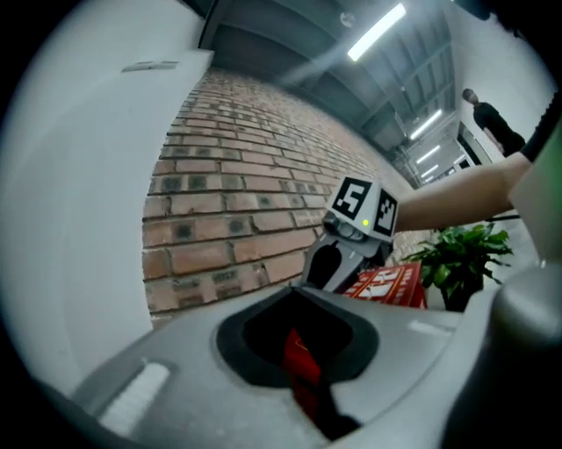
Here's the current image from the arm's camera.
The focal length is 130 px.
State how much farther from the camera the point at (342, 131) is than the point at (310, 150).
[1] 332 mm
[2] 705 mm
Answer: 2
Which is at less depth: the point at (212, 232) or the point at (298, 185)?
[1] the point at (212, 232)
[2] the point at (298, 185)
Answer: 1
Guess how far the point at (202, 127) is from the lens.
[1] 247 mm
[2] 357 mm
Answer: 2
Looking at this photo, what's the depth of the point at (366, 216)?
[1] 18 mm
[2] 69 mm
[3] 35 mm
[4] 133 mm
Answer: 4
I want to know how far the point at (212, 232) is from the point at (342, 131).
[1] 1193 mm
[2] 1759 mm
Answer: 2
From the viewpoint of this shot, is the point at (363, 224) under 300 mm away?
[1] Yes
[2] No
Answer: 1
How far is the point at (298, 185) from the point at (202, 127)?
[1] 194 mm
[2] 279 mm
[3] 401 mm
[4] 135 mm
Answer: 3
